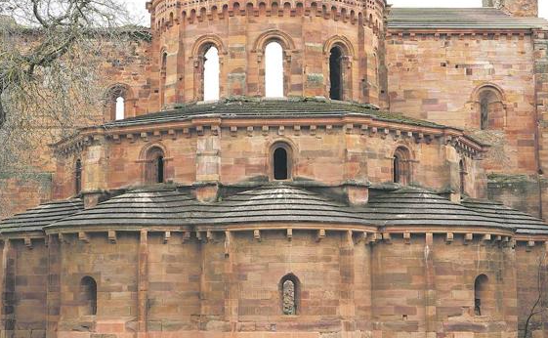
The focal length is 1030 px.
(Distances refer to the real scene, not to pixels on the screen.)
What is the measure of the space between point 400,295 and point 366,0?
44.0 feet

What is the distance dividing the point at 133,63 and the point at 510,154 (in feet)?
58.6

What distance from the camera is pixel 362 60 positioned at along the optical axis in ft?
137

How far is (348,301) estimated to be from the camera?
33711mm

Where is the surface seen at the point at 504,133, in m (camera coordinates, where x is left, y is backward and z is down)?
(-10.64, -47.74, -1.65)

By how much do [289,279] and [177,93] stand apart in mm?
11290

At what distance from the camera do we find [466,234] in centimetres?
3535

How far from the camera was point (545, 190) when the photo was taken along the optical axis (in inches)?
1857

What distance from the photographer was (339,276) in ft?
111

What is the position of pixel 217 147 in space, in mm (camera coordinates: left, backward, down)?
(2003, -36520, -742)

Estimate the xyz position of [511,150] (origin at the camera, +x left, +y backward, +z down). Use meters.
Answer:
(-10.95, -47.74, -0.83)

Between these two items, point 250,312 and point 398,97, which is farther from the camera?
point 398,97

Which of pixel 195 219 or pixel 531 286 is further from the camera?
pixel 531 286

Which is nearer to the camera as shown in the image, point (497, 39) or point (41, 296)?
point (41, 296)

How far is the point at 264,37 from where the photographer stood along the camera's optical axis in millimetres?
40580

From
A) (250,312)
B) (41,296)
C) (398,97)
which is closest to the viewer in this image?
(250,312)

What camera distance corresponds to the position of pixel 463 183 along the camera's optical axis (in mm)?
42230

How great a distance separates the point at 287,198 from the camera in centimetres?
3451

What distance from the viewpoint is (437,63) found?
47466mm

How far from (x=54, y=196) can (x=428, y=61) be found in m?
18.0

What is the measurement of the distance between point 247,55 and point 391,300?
11.5m

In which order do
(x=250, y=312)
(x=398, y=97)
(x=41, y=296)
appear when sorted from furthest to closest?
(x=398, y=97)
(x=41, y=296)
(x=250, y=312)

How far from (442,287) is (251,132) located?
8596 mm
